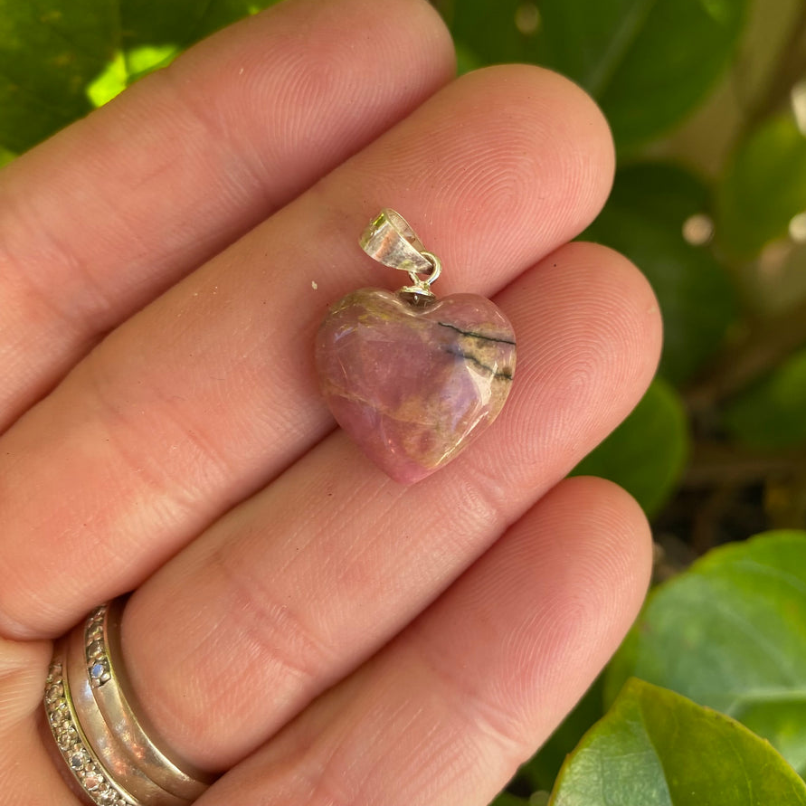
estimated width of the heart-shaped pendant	1.7 cm.
